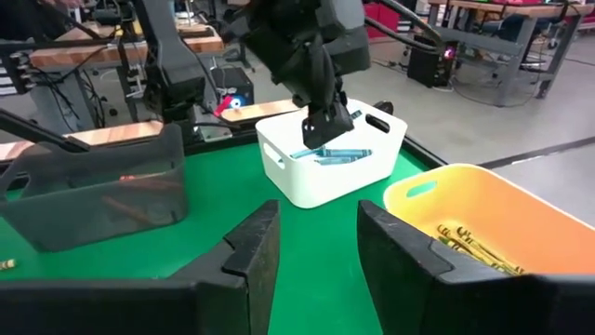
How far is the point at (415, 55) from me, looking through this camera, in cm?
324.4
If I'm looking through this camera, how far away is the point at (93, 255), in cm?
34.4
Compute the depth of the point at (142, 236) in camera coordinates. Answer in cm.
36.9
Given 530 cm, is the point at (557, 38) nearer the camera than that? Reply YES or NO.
YES.
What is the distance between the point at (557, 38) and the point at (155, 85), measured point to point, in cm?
400.3
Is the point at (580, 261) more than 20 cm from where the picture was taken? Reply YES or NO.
YES.
